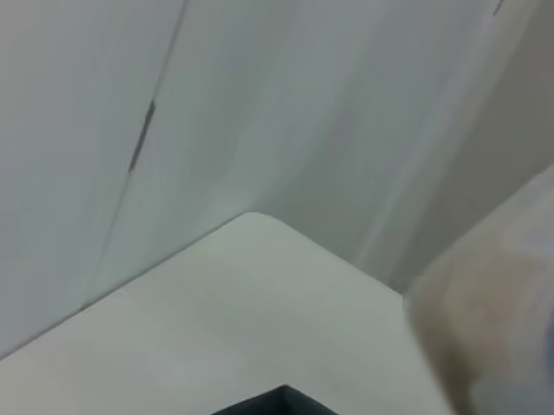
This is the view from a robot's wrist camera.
For this image, determine the depth of the spot at pixel <197, 401>.
1. 82.8 centimetres 2. 118.7 centimetres 3. 40.3 centimetres 4. 57.7 centimetres
=> 4. 57.7 centimetres
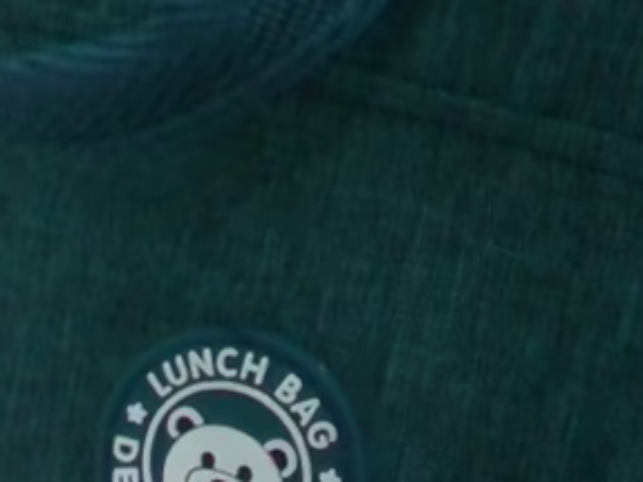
For this image, determine the depth of the spot at pixel <545, 140>.
1. 17.9 centimetres 2. 83.8 centimetres 3. 38.7 centimetres 4. 181.6 centimetres
=> 1. 17.9 centimetres
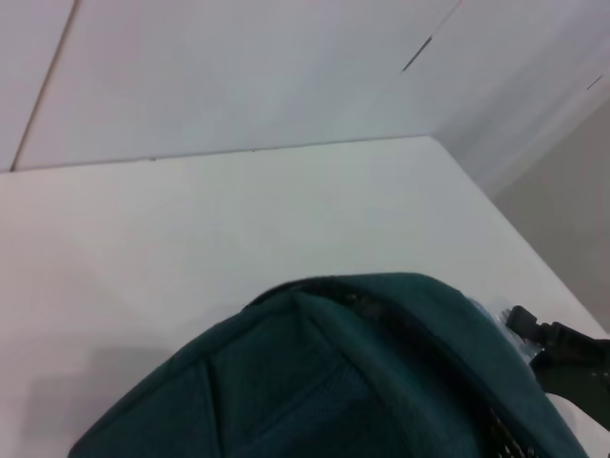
For this image, determine the depth of the spot at pixel <398, 266>.
1. 59.0 centimetres 2. 90.9 centimetres
=> 1. 59.0 centimetres
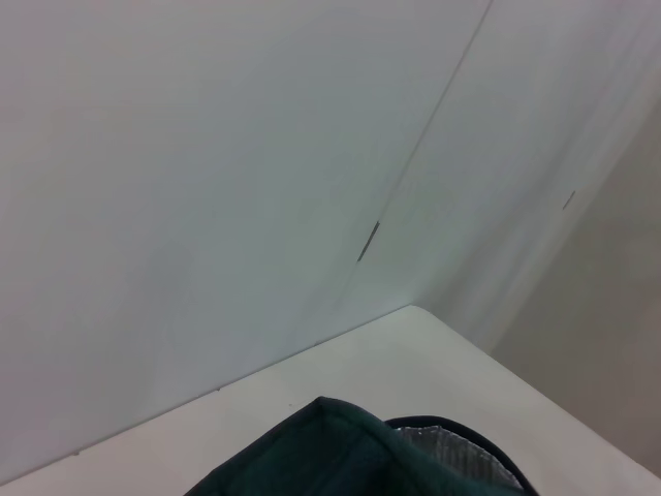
For this image, determine the depth of the spot at pixel <44, 414>.
1. 9.1 centimetres 2. 36.7 centimetres 3. 23.1 centimetres 4. 14.5 centimetres
=> 2. 36.7 centimetres
